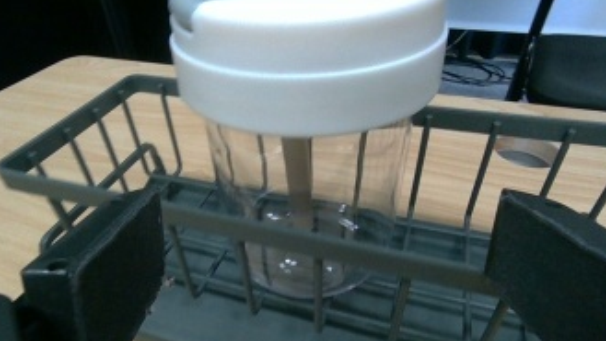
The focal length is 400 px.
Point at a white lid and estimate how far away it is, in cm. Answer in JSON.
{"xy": [308, 48], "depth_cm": 9.1}
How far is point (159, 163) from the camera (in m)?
0.252
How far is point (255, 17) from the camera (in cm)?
9.1
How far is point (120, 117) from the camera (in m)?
0.400
